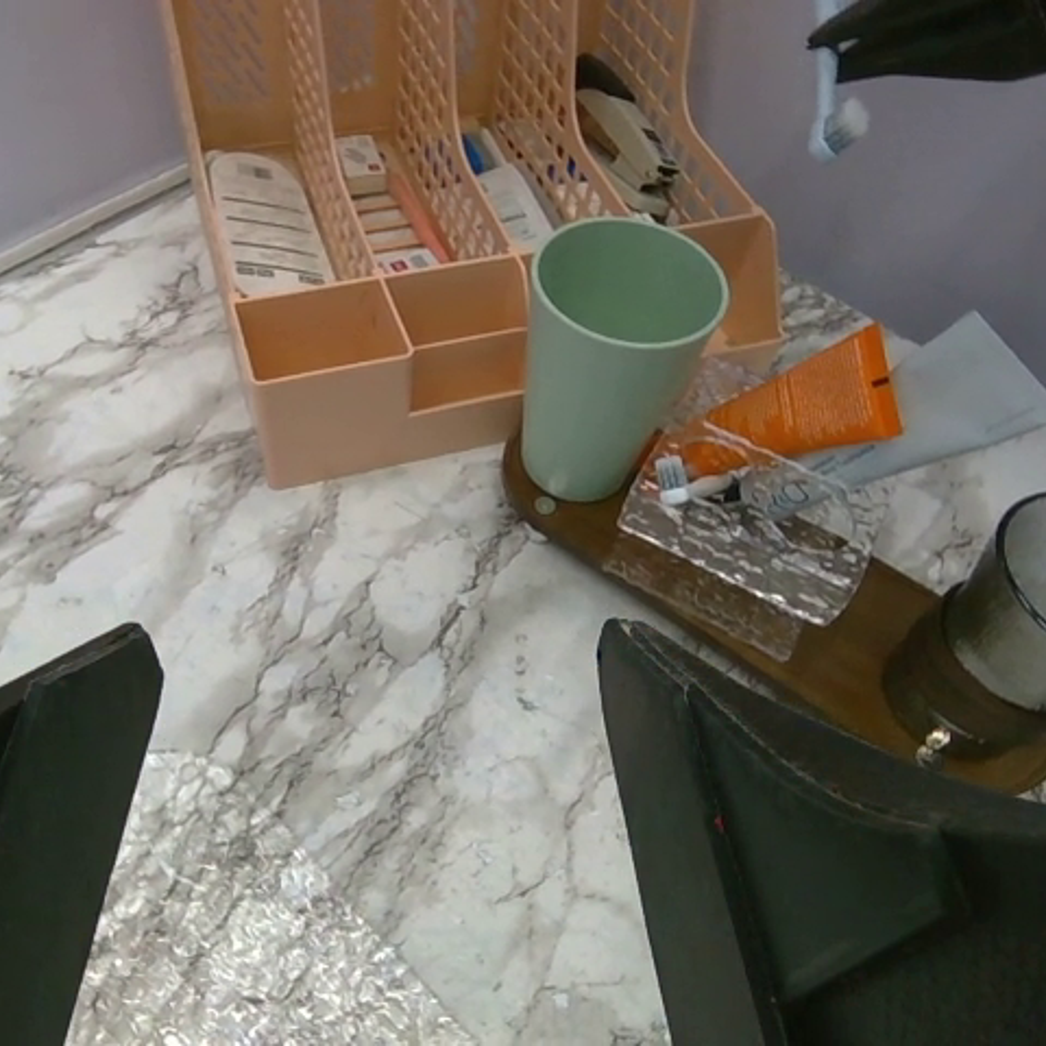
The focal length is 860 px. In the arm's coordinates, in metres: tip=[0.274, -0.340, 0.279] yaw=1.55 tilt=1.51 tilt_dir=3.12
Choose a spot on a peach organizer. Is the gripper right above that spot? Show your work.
Peach organizer: pixel (369, 371)
Spot straight below the gripper: (374, 946)
Offset right in the image ~ -0.008 m
Offset up in the image ~ 0.252 m
Image right, in the arm's axes = (cos(yaw), sin(yaw)) = (cos(1.55), sin(1.55)) = (0.021, 1.000)
Image up, in the arm's axes = (-sin(yaw), cos(yaw)) = (-1.000, 0.021)
Move = offset right * image right + offset up * image up = -0.008 * (0.021, 1.000) + 0.252 * (-1.000, 0.021) = (-0.252, -0.003) m
Target = tip + move = (0.274, -0.340) + (-0.252, -0.003) = (0.022, -0.343) m
Distance to move = sqrt((-0.252)**2 + (-0.003)**2) = 0.252 m
Lined up (within 0.02 m)? 0.252 >= 0.02, so no
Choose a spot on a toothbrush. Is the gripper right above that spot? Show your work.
Toothbrush: pixel (842, 125)
Spot straight below the gripper: (374, 946)
Offset right in the image ~ 0.149 m
Offset up in the image ~ 0.199 m
Image right, in the arm's axes = (cos(yaw), sin(yaw)) = (cos(1.55), sin(1.55)) = (0.021, 1.000)
Image up, in the arm's axes = (-sin(yaw), cos(yaw)) = (-1.000, 0.021)
Move = offset right * image right + offset up * image up = 0.149 * (0.021, 1.000) + 0.199 * (-1.000, 0.021) = (-0.196, 0.153) m
Target = tip + move = (0.274, -0.340) + (-0.196, 0.153) = (0.078, -0.187) m
Distance to move = sqrt((-0.196)**2 + 0.153**2) = 0.249 m
Lined up (within 0.02 m)? 0.249 >= 0.02, so no
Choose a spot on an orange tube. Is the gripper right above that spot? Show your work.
Orange tube: pixel (833, 402)
Spot straight below the gripper: (374, 946)
Offset right in the image ~ 0.184 m
Offset up in the image ~ 0.177 m
Image right, in the arm's axes = (cos(yaw), sin(yaw)) = (cos(1.55), sin(1.55)) = (0.021, 1.000)
Image up, in the arm's axes = (-sin(yaw), cos(yaw)) = (-1.000, 0.021)
Move = offset right * image right + offset up * image up = 0.184 * (0.021, 1.000) + 0.177 * (-1.000, 0.021) = (-0.173, 0.188) m
Target = tip + move = (0.274, -0.340) + (-0.173, 0.188) = (0.101, -0.152) m
Distance to move = sqrt((-0.173)**2 + 0.188**2) = 0.255 m
Lined up (within 0.02 m)? 0.255 >= 0.02, so no
